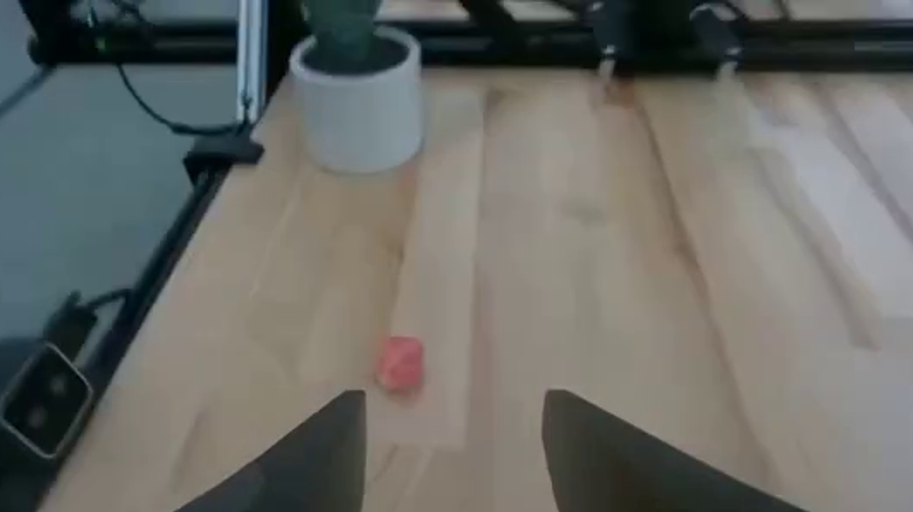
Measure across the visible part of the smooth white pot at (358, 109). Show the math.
Physical size ~ 8.9 cm
Opposite edges: (301, 111), (421, 93)
Size in the image = sqrt((421 - 301)**2 + (111 - 93)**2) = 121 px
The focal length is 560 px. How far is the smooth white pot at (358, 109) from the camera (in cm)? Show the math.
Distance from the camera = focal length * physical size / size in the image = 560 * 8.9 / 121 = 41.2 cm
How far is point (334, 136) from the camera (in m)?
0.403
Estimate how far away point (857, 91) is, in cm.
47.4
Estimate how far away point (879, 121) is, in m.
0.442
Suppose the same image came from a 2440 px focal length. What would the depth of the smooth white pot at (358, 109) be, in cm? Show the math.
Distance from the camera = focal length * physical size / size in the image = 2440 * 8.9 / 121 = 179.5 cm
